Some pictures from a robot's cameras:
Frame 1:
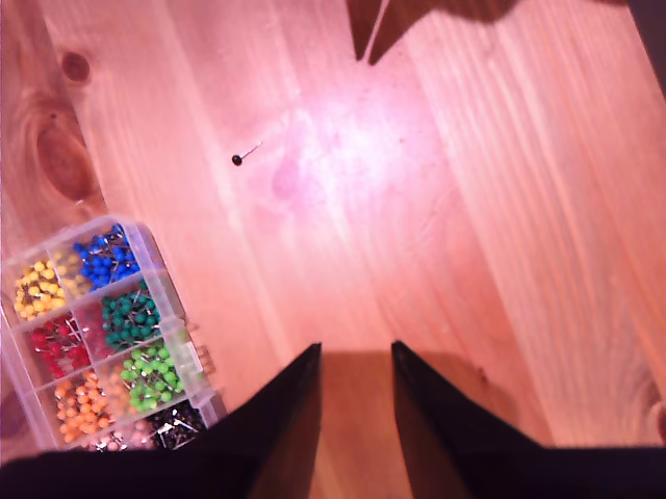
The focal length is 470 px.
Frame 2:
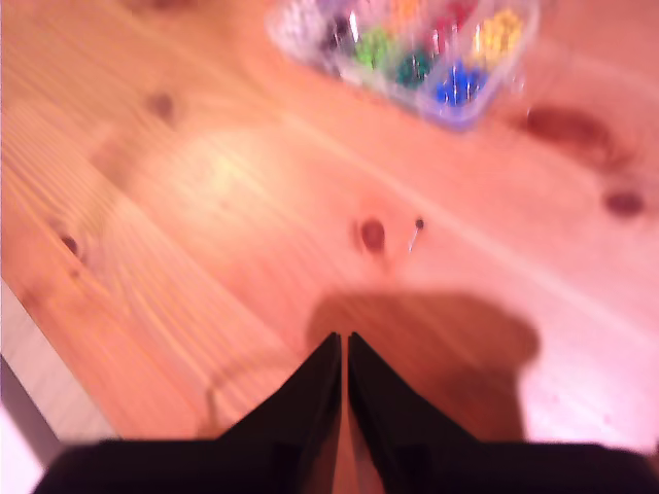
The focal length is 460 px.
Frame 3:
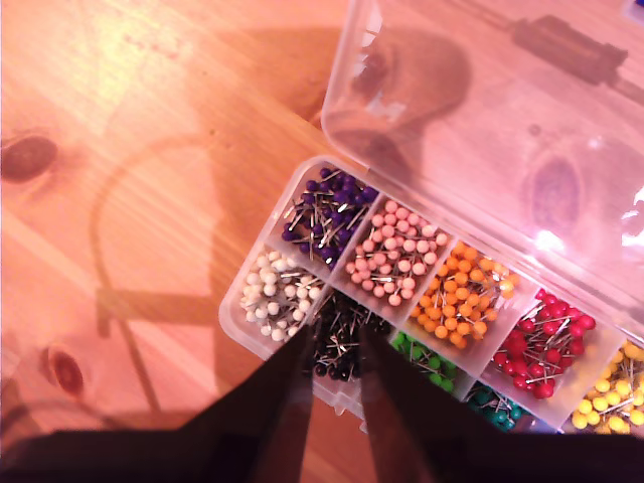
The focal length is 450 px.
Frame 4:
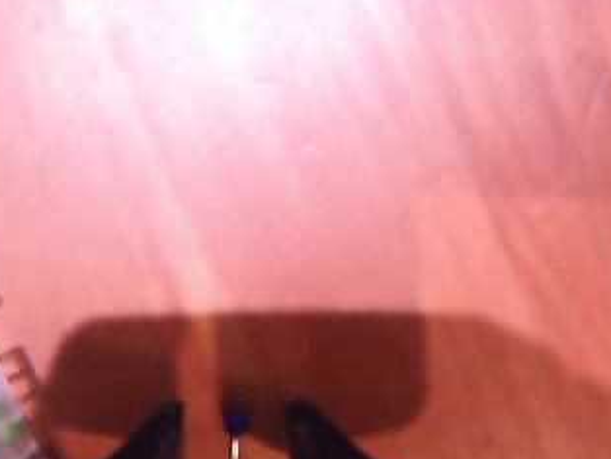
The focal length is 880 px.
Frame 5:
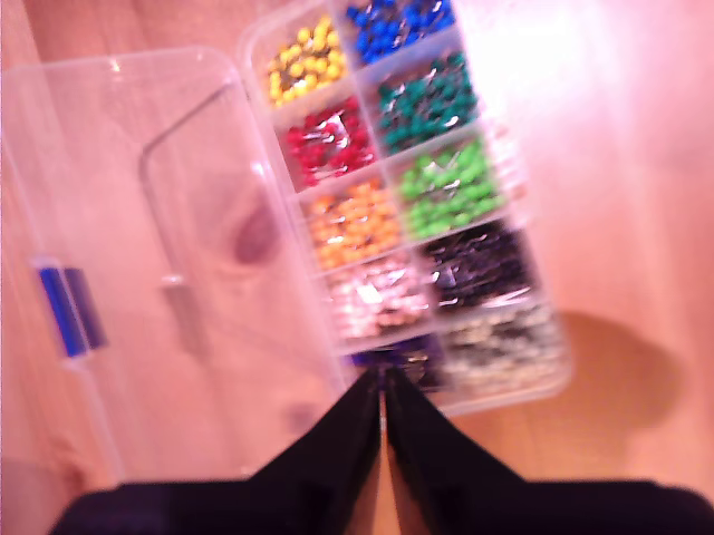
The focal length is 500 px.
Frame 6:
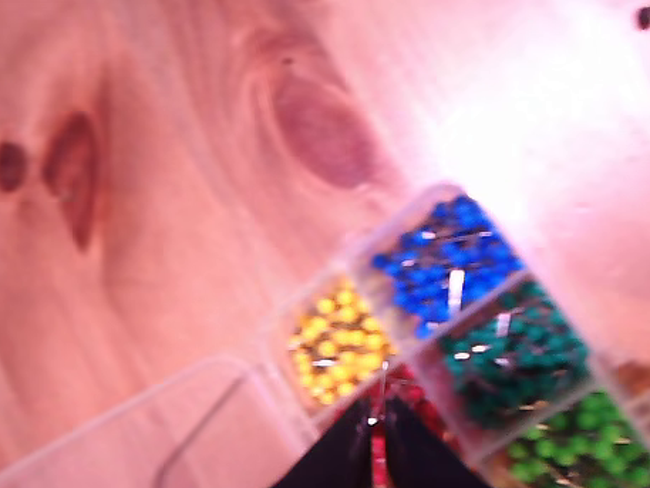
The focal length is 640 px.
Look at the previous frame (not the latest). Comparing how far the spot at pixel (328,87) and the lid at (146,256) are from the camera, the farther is the lid at (146,256).
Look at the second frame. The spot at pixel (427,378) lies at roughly 188 mm from the camera.
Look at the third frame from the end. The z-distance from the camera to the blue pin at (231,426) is 132 mm.
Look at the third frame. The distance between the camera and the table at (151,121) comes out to 162 mm.
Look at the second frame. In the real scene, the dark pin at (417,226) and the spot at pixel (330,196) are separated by 46 mm, point to point.
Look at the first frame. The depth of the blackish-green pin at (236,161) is 193 mm.
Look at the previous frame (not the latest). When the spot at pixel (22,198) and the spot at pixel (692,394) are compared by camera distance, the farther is the spot at pixel (22,198).
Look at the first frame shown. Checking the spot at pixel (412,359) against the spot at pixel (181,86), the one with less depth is the spot at pixel (412,359).
